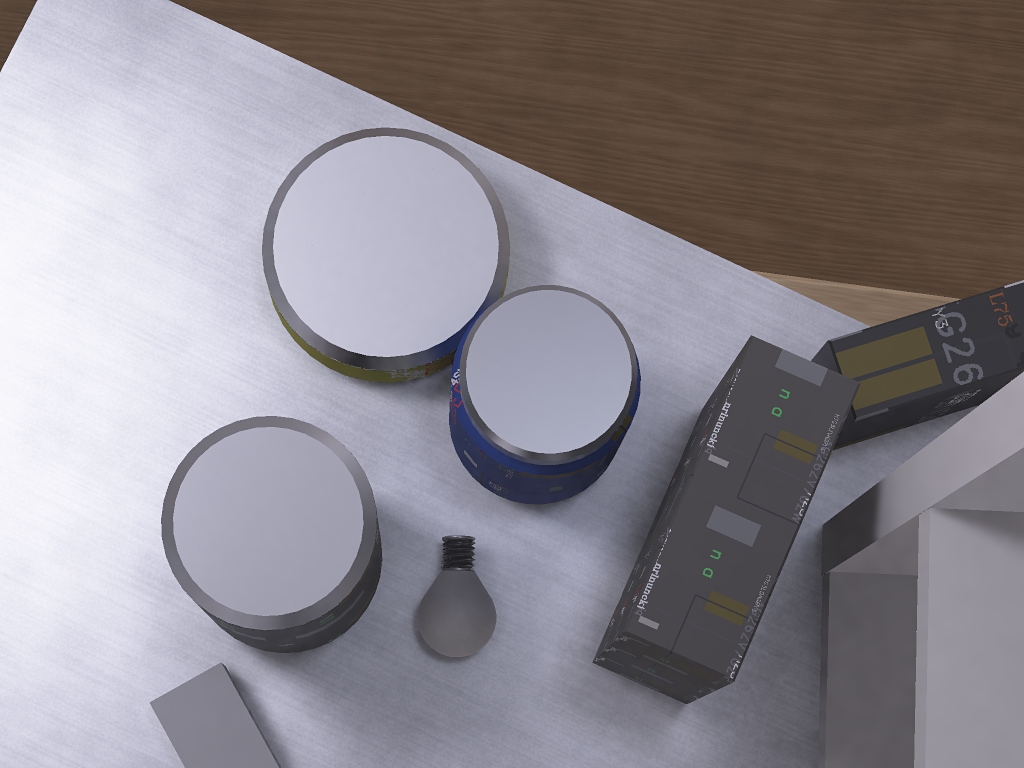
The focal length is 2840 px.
From where this photo was taken, how far away is the bulb seen at (457, 604)?
A. 166.7 cm
B. 55.3 cm
C. 96.0 cm
Answer: C. 96.0 cm
From where this photo was taken, how far away is the box seen at (727, 523)?
A. 137.5 cm
B. 83.9 cm
Answer: B. 83.9 cm
From where this photo was taken, how far away is the can seen at (384, 253)?
A. 96.9 cm
B. 51.8 cm
Answer: A. 96.9 cm
